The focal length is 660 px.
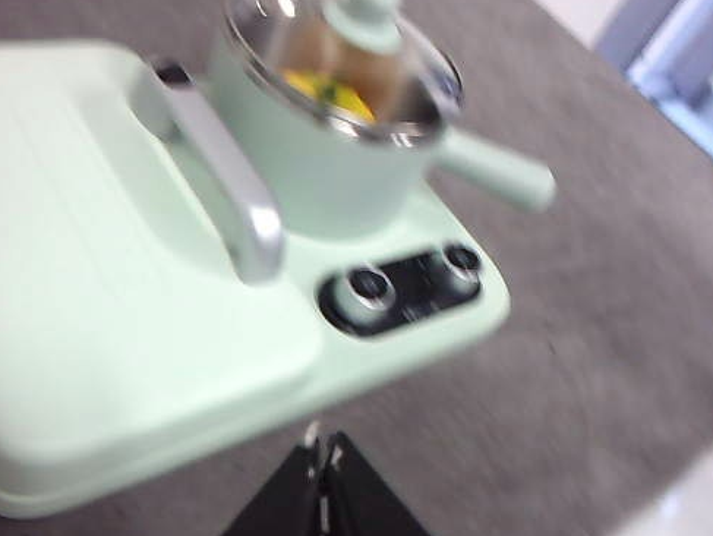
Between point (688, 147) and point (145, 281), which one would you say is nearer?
point (145, 281)

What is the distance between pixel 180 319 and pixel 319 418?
135 millimetres

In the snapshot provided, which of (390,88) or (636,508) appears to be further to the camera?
(636,508)

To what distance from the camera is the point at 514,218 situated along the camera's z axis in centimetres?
64.2

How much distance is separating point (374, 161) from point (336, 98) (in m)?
0.066

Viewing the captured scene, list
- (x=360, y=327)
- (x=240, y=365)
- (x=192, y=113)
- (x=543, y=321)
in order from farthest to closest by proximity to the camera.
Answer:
(x=543, y=321) > (x=360, y=327) > (x=192, y=113) > (x=240, y=365)

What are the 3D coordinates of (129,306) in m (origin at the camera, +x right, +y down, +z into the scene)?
(-0.104, 0.018, 0.300)

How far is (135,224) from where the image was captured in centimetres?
33.3

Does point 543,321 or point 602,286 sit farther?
point 602,286

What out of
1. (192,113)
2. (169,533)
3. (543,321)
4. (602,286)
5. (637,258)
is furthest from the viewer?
(637,258)

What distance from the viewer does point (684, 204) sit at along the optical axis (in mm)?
797

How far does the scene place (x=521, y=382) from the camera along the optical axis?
1.638 ft

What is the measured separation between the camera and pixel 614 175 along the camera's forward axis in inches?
30.69

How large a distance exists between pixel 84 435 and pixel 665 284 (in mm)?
581

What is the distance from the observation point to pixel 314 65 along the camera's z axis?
0.424 m

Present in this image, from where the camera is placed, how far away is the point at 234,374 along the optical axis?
0.982ft

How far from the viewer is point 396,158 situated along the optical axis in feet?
1.283

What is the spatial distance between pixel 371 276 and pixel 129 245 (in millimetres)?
141

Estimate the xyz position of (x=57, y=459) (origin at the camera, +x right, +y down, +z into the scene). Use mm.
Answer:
(-115, 74, 250)

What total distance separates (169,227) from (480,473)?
0.251 metres

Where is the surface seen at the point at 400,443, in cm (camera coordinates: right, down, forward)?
(2.8, 11.1, 41.9)

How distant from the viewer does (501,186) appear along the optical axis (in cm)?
45.8

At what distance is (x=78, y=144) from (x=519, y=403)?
0.339 m
